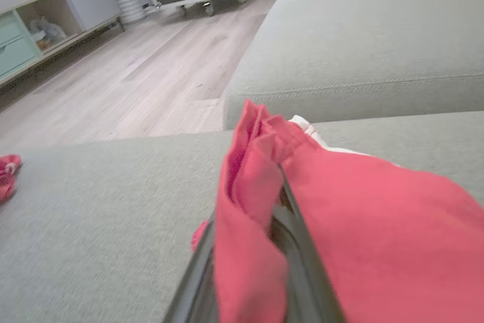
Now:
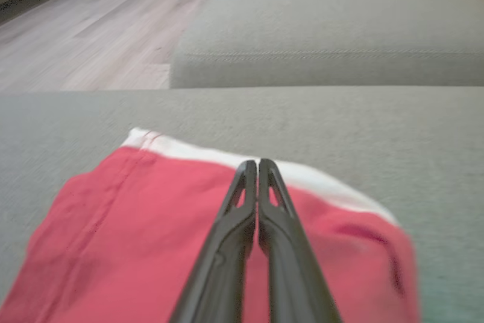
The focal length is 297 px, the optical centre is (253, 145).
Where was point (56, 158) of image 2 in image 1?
[153, 203]
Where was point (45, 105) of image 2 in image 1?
[130, 153]
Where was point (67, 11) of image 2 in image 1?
[114, 58]
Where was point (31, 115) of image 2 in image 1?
[120, 163]
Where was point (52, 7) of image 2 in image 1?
[100, 55]
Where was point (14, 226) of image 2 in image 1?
[132, 269]
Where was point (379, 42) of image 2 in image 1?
[429, 68]
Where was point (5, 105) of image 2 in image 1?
[94, 155]
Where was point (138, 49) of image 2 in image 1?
[181, 88]
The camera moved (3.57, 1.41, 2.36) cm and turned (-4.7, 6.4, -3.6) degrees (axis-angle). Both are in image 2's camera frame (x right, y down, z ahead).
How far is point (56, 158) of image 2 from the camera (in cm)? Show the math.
Match in image 1: (153, 203)
Lens distortion: small
Corrected for the turn = (153, 203) rotated by (4.7, -6.4, 3.6) degrees = (113, 172)
Shift in x = 113 - 56 = 57 px
Pixels from centre = 113 - 253 = -140 px
Depth = (focal length * move right - pixels from centre * move ahead) / shift = (297 * 3.57 - (-140) * 2.36) / 57 = (1060.29 - (-330.4)) / 57 = 1390.69 / 57 = 24.4 cm
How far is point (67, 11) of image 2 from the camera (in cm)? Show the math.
Match in image 1: (114, 58)
Lens distortion: small
Corrected for the turn = (114, 58) rotated by (4.7, -6.4, 3.6) degrees = (73, 14)
Shift in x = 73 - 67 = 6 px, too small to triangulate
Estimated depth ≈ 189.7 cm
